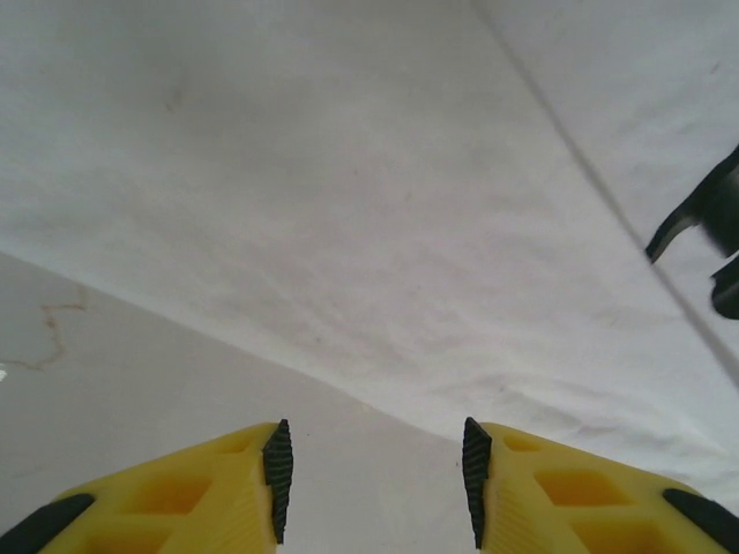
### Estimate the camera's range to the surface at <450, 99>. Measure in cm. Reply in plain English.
12.6 cm from the camera.

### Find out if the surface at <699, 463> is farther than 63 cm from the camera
no

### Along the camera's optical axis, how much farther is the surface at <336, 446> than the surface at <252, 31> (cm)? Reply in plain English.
About 8.8 cm further away.

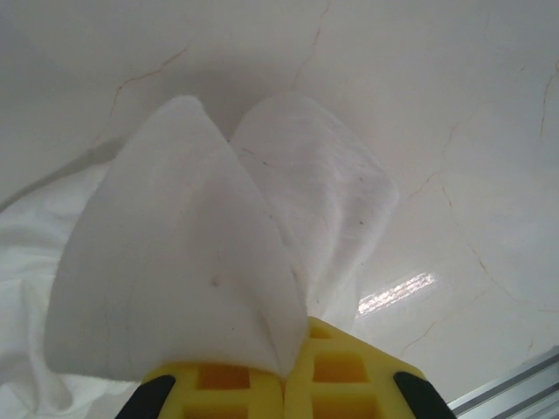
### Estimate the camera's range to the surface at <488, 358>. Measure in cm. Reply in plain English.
36.3 cm from the camera.

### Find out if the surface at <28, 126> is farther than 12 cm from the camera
yes

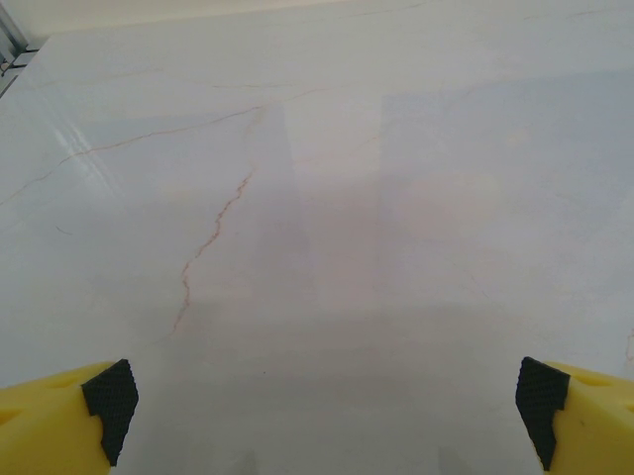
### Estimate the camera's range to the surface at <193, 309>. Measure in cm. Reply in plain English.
17.3 cm from the camera.

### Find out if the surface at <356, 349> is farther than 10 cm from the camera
yes

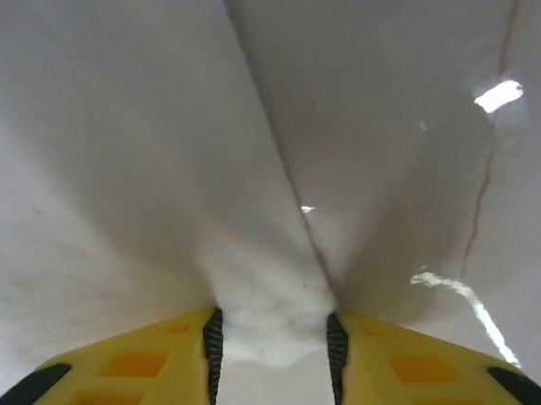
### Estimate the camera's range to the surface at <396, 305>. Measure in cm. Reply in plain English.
8.7 cm from the camera.

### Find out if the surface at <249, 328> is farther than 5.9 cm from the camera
yes

